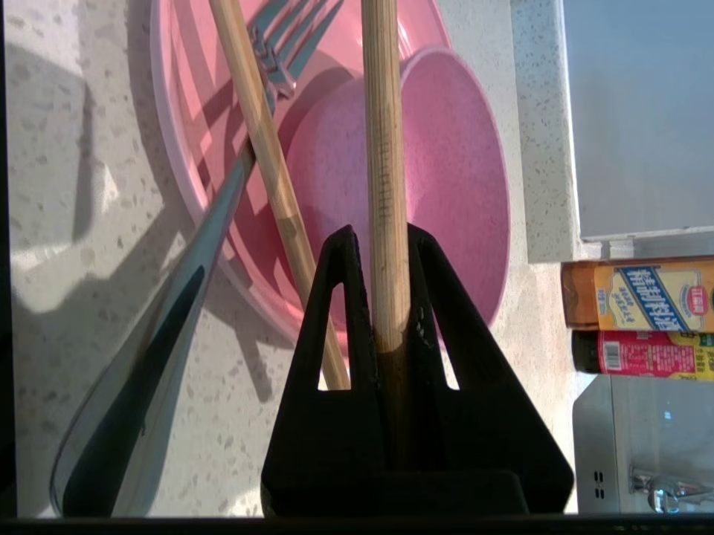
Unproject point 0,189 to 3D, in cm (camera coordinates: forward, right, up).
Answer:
(10.4, -8.0, 1.8)

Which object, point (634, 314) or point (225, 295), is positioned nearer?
point (225, 295)

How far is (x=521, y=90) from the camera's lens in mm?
447

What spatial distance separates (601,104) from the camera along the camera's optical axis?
16.53 inches

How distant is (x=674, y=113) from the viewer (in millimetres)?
388

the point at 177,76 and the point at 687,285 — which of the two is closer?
the point at 177,76

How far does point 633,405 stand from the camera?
0.869 metres

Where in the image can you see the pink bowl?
(444, 186)

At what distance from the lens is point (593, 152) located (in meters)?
0.424

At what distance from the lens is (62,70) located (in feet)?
0.392

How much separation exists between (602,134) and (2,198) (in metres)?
0.438

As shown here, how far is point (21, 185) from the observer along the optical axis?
0.109 metres

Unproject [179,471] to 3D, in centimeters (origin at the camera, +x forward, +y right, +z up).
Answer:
(13.9, -5.3, -6.1)

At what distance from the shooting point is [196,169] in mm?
141

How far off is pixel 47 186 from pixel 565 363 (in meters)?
0.528

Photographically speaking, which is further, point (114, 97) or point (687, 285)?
point (687, 285)

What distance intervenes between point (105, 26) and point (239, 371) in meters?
0.111

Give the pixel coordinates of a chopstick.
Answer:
(384, 149)
